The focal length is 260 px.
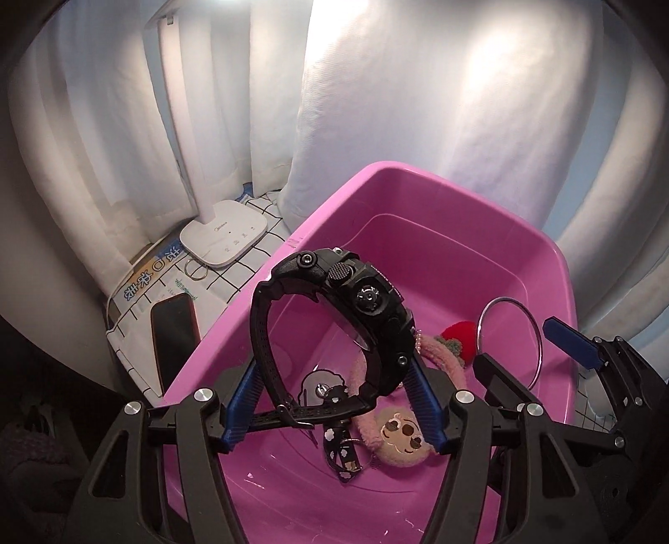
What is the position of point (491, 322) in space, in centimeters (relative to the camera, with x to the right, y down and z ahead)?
(21.8, 5.6, 30.3)

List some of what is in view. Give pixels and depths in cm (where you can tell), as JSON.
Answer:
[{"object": "loose wire ring", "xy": [197, 268]}, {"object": "chunky black wristwatch", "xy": [368, 301], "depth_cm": 8.6}, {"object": "dark phone", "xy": [174, 331], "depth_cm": 31.3}, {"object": "black flowered strap", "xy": [341, 452], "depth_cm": 24.7}, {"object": "bangle", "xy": [539, 336]}, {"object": "pink plastic bin", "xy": [418, 180], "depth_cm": 25.5}]

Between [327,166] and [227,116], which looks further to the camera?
[227,116]

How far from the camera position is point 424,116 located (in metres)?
0.264

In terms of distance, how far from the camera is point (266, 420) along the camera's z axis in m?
0.091

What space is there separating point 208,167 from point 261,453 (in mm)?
446

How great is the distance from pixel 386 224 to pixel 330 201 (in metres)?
0.120

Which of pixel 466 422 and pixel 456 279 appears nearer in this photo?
pixel 466 422

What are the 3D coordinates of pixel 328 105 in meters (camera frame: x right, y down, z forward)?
(-0.006, -0.186, 0.225)

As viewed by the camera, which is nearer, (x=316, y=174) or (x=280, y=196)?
(x=316, y=174)

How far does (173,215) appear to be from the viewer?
1.271ft

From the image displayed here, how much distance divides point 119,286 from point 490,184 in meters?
0.588

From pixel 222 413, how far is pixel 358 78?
0.976 ft

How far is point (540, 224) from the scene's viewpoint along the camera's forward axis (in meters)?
0.221

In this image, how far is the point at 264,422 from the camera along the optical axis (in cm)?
9.0

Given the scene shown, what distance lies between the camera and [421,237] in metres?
0.301

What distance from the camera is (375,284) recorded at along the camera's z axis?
0.288 feet

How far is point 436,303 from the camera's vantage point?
360mm
